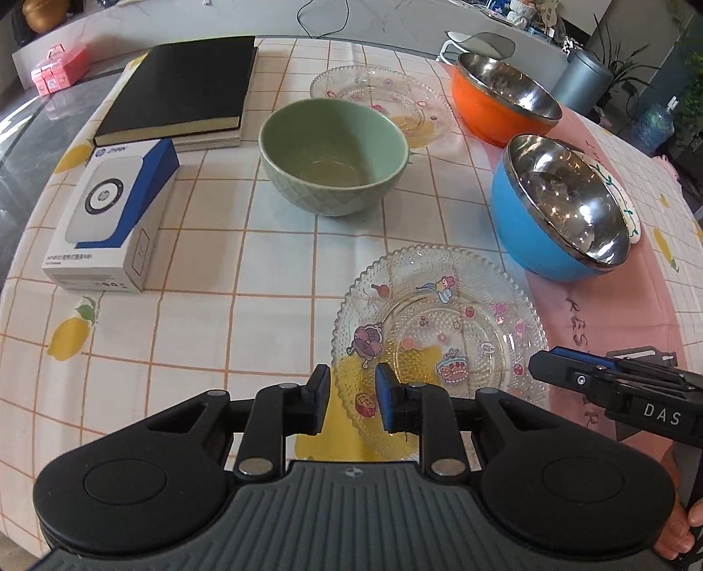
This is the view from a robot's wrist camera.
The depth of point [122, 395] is 6.4 in.
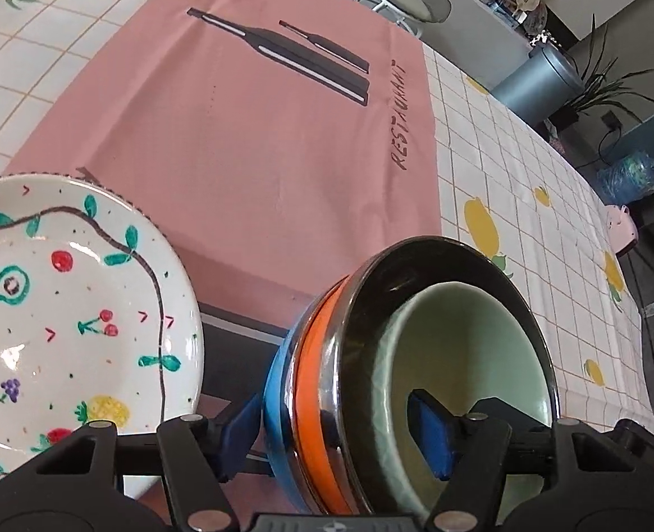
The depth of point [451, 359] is 6.6 in.
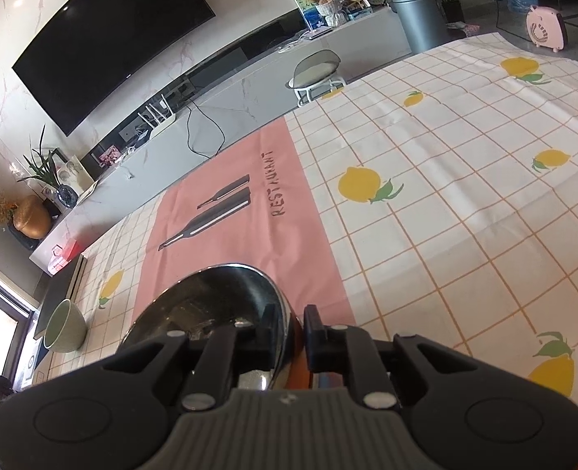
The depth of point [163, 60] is 61.6 in.
